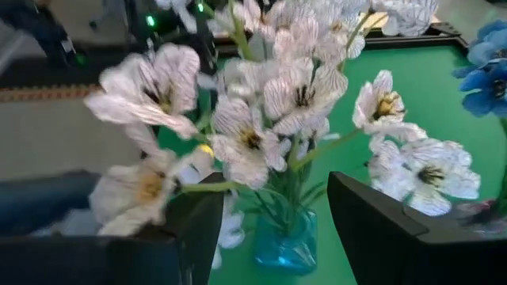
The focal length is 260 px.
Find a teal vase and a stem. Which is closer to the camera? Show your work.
Teal vase: pixel (286, 250), depth ~ 27.2 cm
Stem: pixel (204, 187), depth ~ 8.8 cm
Compare the depths: 8.8 < 27.2
Closer: stem
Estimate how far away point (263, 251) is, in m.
0.283
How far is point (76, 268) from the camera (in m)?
0.038
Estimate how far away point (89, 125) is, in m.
1.574
